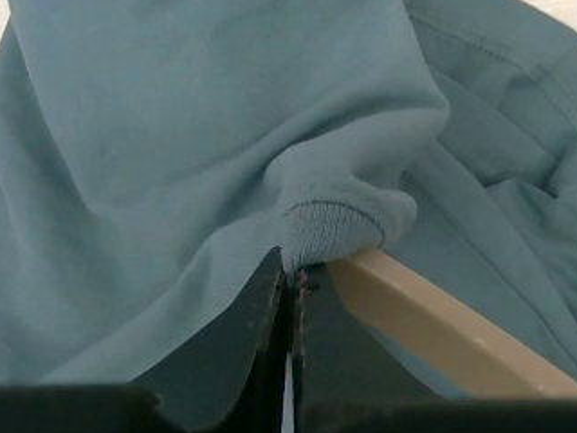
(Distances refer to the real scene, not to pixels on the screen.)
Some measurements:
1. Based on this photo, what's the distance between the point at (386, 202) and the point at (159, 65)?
9.4cm
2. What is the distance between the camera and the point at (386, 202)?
15.7cm
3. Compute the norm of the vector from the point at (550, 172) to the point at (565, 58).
4.0cm
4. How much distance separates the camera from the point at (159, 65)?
21.4cm
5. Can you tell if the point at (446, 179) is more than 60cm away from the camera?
No
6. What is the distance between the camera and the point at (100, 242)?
23.5cm
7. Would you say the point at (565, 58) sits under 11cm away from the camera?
No
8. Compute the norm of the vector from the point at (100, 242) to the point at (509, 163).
14.4cm
